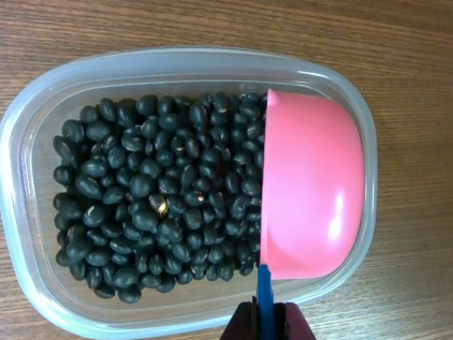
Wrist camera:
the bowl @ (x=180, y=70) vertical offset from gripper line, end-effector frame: up: 5.8 cm
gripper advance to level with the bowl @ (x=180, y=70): 7.3 cm
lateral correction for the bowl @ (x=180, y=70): left: 3.5 cm
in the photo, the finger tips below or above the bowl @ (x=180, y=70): below
